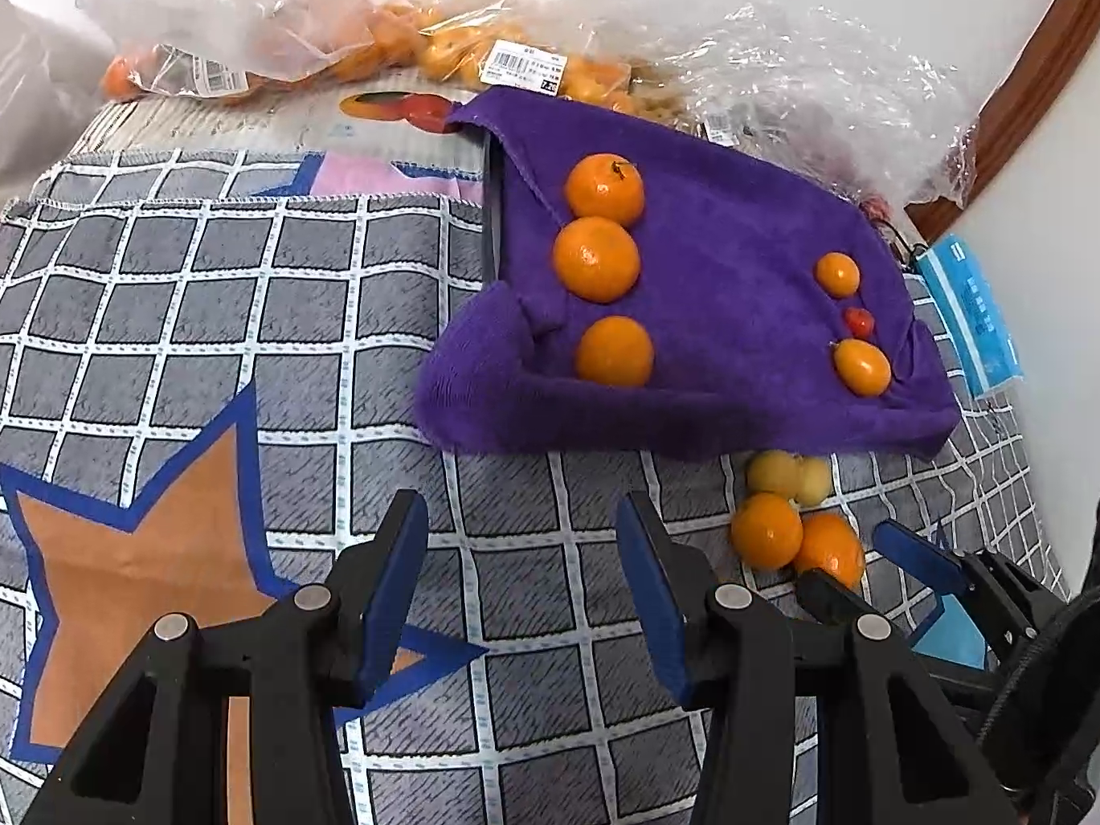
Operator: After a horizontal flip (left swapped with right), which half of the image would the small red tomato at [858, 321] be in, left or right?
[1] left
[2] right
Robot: 1
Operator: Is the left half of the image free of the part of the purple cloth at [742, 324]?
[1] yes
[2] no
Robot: 1
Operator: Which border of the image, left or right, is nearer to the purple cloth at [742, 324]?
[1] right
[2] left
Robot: 1
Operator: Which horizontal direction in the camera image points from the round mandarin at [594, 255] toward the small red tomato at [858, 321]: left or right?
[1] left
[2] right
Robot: 2
